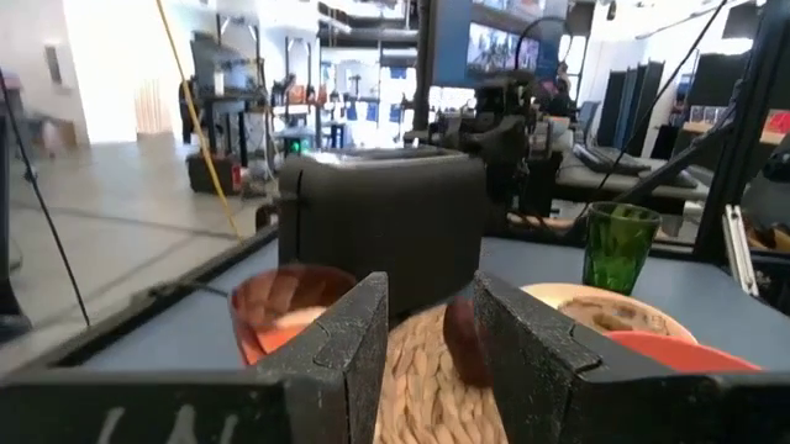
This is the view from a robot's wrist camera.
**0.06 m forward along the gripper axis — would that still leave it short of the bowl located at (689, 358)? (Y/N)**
Y.

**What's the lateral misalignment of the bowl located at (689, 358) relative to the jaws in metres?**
Around 0.20 m to the right.

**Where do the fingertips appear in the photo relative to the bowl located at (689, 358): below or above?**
In the photo, the fingertips are above the bowl located at (689, 358).

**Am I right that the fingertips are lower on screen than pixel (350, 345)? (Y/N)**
N.

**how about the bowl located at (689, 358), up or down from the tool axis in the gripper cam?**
Down, as the camera sees it.

